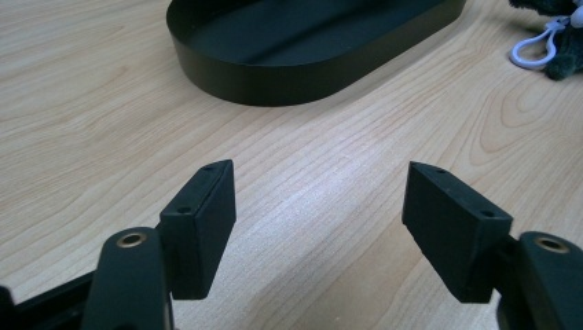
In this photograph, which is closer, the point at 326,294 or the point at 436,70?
the point at 326,294

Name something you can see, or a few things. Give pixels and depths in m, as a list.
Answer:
- tray [275, 83]: 0.182 m

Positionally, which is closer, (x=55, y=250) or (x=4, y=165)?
(x=55, y=250)

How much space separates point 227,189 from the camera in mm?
92

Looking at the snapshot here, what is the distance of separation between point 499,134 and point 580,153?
44mm

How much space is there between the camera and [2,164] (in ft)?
0.547

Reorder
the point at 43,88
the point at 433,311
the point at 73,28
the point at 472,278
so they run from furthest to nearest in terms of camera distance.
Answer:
the point at 73,28
the point at 43,88
the point at 433,311
the point at 472,278

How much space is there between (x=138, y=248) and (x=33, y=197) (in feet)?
0.448

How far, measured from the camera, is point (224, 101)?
20.1 cm

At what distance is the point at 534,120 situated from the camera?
191 mm

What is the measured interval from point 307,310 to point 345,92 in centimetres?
14.2

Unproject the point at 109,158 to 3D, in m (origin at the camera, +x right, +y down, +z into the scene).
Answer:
(-0.104, -0.004, 0.170)

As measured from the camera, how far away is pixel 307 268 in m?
0.132

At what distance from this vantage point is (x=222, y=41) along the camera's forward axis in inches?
9.45

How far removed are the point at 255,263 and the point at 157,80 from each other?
0.155 metres

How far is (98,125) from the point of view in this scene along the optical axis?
0.610 ft

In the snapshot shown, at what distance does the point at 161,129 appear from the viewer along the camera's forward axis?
18.4 centimetres

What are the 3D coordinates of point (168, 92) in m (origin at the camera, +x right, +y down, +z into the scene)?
(-0.085, -0.050, 0.206)
